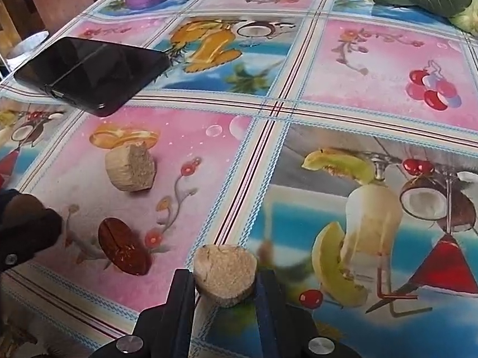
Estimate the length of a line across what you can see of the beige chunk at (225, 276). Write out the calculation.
Real size ≈ 2.3 cm
Edge pixels: (225, 245), (225, 306)
Size in pixels = 306 - 245 = 61 px
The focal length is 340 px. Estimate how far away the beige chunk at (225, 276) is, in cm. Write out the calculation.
Depth = focal length × real size / size in pixels = 340 × 2.3 / 61 = 12.8 cm
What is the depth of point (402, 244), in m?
0.135
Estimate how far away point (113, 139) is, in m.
0.214
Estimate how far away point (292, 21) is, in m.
0.277
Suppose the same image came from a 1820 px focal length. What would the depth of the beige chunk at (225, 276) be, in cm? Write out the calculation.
Depth = focal length × real size / size in pixels = 1820 × 2.3 / 61 = 68.6 cm
